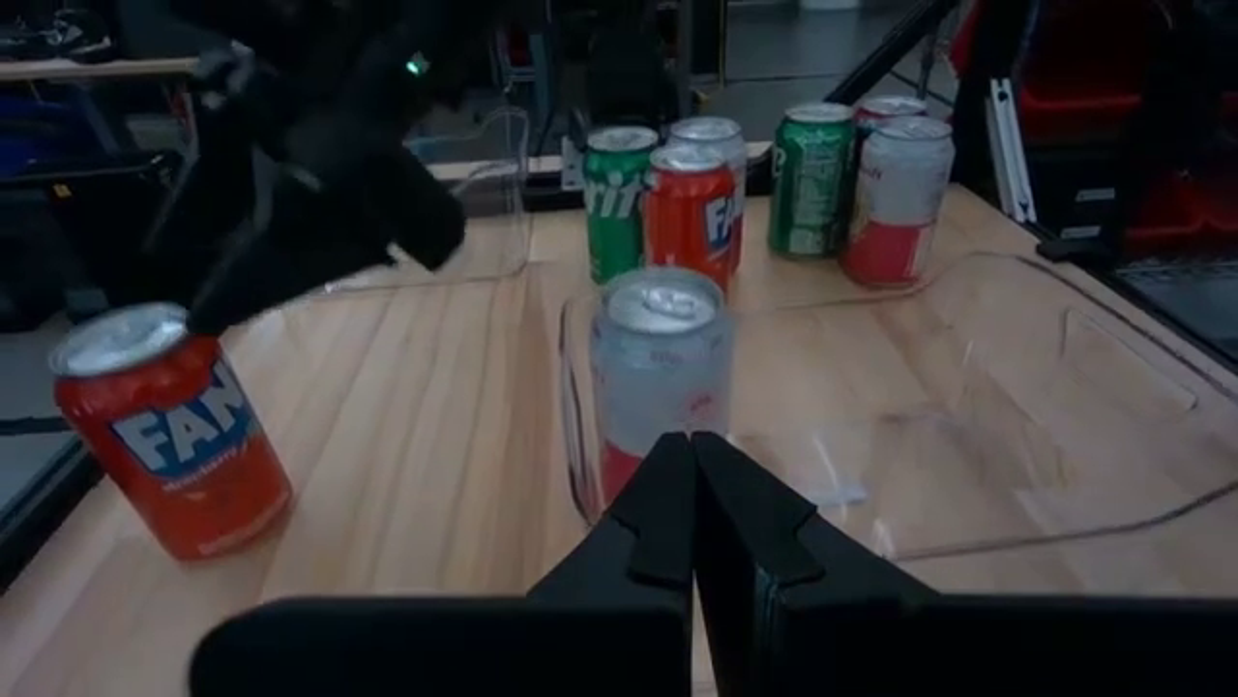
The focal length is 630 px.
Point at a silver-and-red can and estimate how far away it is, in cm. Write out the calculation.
Location: (910, 148)
Edge pixels: (877, 285), (916, 117)
Apparent size = √((916 - 877)² + (285 - 117)²) = 172 px
True size ≈ 13.0 cm
Distance from the camera = focal length × true size / apparent size = 630 × 13.0 / 172 = 47.6 cm
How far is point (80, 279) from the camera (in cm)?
215.9
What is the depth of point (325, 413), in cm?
41.9
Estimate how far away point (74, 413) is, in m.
0.261
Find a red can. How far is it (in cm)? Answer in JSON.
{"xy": [151, 399], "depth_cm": 26.8}
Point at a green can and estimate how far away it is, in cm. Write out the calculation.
Location: (815, 138)
Edge pixels: (808, 254), (816, 103)
Apparent size = √((816 - 808)² + (254 - 103)²) = 151 px
True size ≈ 12.4 cm
Distance from the camera = focal length × true size / apparent size = 630 × 12.4 / 151 = 51.7 cm
